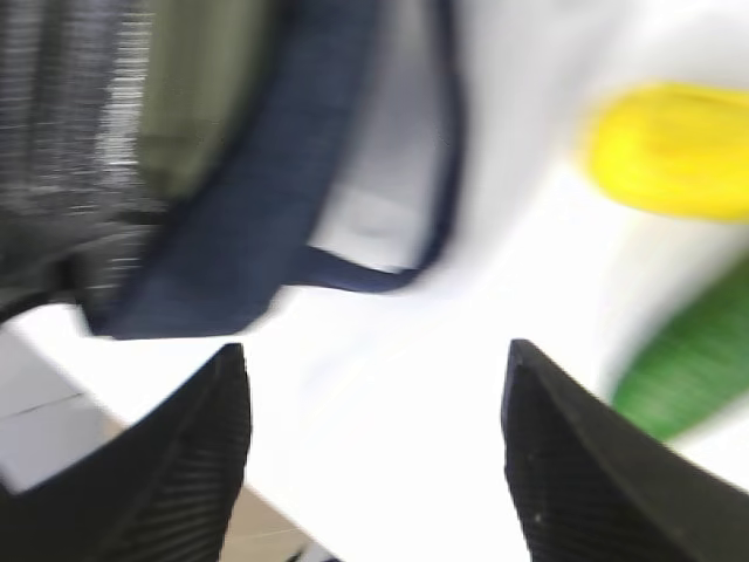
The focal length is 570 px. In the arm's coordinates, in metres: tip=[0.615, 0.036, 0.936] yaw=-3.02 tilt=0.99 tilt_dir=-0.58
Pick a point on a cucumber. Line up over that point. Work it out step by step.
Cucumber: at (691, 353)
Where the gripper would land: (671, 360)
Offset right in the image ≈ 0.007 m
Offset up in the image ≈ 0.003 m
Image right, in the arm's axes = (cos(yaw), sin(yaw)) = (cos(-3.02), sin(-3.02)) = (-0.993, -0.121)
Image up, in the arm's axes = (-sin(yaw), cos(yaw)) = (0.121, -0.993)
Move = offset right × image right + offset up × image up = 0.007 × (-0.993, -0.121) + 0.003 × (0.121, -0.993) = (-0.007, -0.004) m
New position = tip + move = (0.615, 0.036) + (-0.007, -0.004) = (0.608, 0.032) m
Length of the move = √((-0.007)² + (-0.004)²) = 0.008 m
Lined up to begin with (within 0.02 m)? 0.008 < 0.02, so yes
